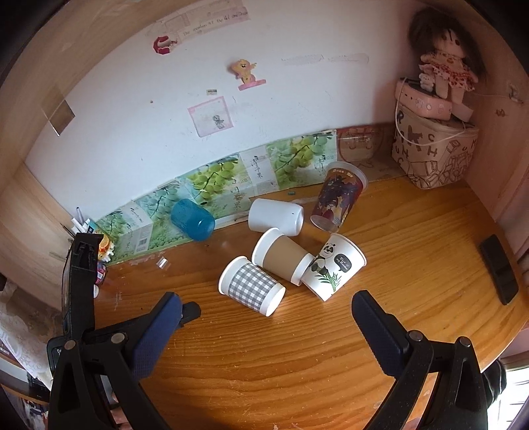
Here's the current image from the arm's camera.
Which way should the camera turn, left or right, for the patterned bag at <433, 152> to leave the frame before whatever is at the centre of the current view does? left
Someone told to hand over the left one of the panda cup at <334, 265> and the blue cup at <192, 220>, as seen in this photo, gives the panda cup at <334, 265>. Was that wrong? yes
Taking error as where the robot ended minus where it should be, in image x increasing rightward: if it should be at the grey checked cup at <253, 286> but ended at the dark printed plastic cup at <341, 198>, is the error negative or positive? positive
From the camera's view, which of the two is not the leftmost: the panda cup at <334, 265> or the blue cup at <192, 220>? the panda cup
If a sheet were pulled sideways across the picture so it covered the dark printed plastic cup at <341, 198> before the grey checked cup at <253, 286>, which side would it come from, left or right? right
Because of the patterned bag at <433, 152>, which side of the frame is the safe lane, left or right? left
